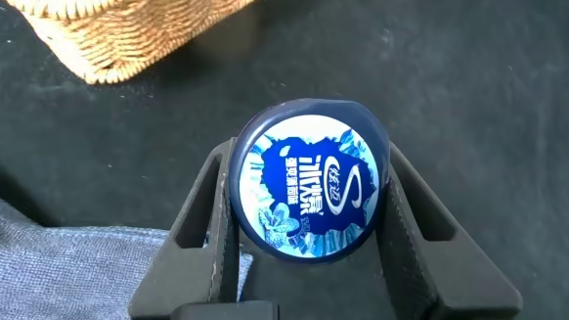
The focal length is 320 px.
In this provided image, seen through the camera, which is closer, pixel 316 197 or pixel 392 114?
pixel 316 197

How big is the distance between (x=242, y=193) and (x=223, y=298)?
0.091ft

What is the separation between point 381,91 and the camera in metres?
0.23

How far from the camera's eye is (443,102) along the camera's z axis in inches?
9.68

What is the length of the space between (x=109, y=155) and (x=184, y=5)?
0.308 ft

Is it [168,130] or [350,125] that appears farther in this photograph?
[168,130]

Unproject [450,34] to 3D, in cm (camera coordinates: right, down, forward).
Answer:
(13.6, -10.2, 26.0)

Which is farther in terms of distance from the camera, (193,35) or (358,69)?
(358,69)

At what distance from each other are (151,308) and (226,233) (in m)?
0.03

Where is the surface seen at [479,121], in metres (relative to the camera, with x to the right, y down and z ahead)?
(0.153, -0.030, 0.251)

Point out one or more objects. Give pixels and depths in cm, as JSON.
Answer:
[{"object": "dark blue jar", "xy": [308, 183], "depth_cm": 8.9}]

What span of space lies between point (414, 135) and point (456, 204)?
0.06 m

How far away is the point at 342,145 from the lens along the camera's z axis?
0.294ft

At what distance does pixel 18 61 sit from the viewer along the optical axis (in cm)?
17.5

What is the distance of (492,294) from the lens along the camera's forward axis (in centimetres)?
6.7

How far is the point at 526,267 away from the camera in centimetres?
23.6

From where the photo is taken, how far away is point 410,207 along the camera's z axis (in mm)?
86

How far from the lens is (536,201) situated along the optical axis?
0.823 ft
